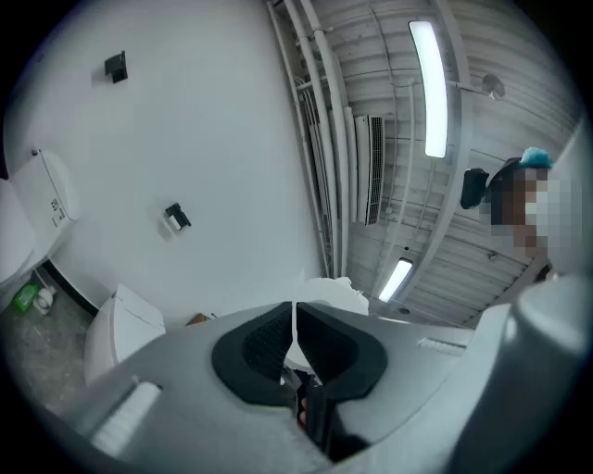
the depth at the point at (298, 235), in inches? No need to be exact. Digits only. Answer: 79
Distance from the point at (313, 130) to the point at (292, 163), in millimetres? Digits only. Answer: 471
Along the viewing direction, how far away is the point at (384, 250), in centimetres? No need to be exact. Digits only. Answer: 208
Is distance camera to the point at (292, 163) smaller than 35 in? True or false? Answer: False.
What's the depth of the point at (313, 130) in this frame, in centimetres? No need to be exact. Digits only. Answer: 138
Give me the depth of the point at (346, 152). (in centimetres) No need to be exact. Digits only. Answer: 128
